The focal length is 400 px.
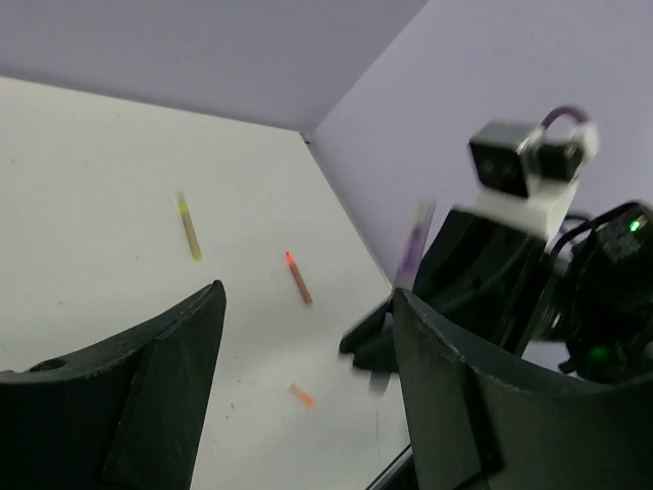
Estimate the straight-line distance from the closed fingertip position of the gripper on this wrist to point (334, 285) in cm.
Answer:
60.1

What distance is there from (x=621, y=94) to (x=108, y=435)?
32.12 inches

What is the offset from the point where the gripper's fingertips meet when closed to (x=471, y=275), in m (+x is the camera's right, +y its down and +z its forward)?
(0.091, -0.002, 0.083)

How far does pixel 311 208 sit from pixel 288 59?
0.966 ft

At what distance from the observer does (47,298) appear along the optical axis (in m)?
0.42

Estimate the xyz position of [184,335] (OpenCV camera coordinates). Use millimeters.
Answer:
(-37, 23, 106)

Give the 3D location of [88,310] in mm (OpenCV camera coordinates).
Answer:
(-264, 70, 441)

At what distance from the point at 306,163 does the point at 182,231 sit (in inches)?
16.24

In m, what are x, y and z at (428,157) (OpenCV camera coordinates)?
(0.219, -0.192, 0.850)

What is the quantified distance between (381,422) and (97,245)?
1.599 feet

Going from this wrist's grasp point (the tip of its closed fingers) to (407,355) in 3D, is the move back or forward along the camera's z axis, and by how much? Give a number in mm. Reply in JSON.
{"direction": "back", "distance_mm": 27}

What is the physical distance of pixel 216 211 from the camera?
653mm

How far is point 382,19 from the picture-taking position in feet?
2.63

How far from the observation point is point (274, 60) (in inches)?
29.93

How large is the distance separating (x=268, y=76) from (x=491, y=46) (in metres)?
0.43

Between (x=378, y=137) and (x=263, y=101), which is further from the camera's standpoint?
(x=378, y=137)

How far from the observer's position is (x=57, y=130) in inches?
21.28

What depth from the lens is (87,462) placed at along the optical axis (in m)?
0.07

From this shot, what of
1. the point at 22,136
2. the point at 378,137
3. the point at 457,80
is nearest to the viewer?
the point at 22,136

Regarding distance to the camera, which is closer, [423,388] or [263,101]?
[423,388]

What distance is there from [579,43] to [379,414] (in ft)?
2.30

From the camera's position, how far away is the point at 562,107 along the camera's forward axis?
0.68 metres

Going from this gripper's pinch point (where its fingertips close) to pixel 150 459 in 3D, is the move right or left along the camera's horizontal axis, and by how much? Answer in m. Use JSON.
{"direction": "left", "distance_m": 0.032}

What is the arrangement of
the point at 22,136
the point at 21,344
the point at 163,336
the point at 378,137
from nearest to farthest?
1. the point at 163,336
2. the point at 21,344
3. the point at 22,136
4. the point at 378,137

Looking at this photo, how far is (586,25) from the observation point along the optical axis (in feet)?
2.15

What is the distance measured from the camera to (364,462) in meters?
0.57

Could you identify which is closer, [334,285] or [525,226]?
[525,226]
